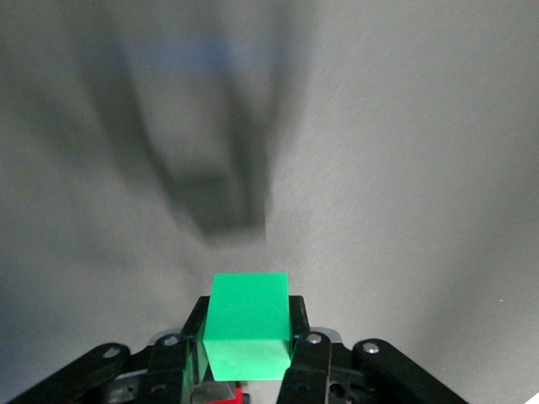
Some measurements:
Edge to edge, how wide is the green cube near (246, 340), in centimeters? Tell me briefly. In reality, the green cube near (246, 340) is 3.4 centimeters wide.
